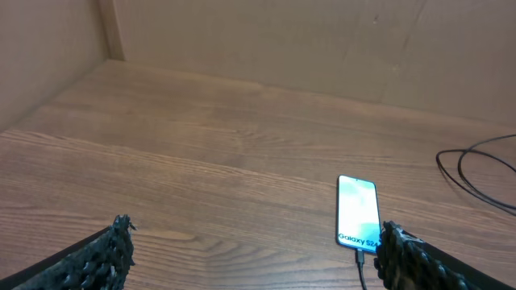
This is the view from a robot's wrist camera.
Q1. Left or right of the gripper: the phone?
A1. right

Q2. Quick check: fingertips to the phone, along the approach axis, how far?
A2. 10.6 inches

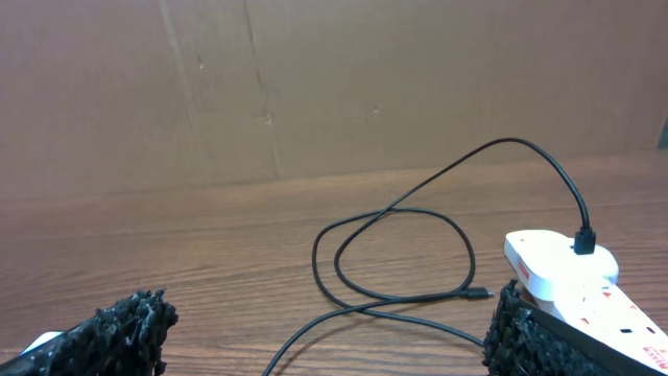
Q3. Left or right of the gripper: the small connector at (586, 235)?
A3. right

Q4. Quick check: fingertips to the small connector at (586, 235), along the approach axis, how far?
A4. 6.4 inches

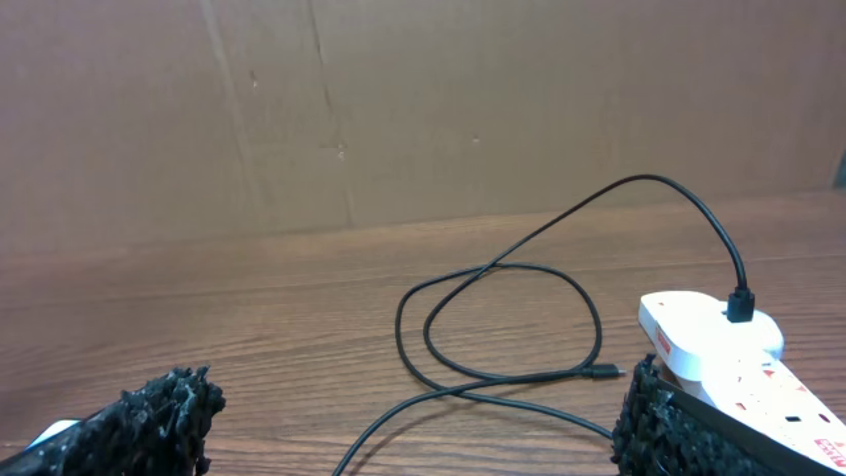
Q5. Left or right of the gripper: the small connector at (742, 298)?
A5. right

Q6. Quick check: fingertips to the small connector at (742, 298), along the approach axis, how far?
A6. 6.4 inches

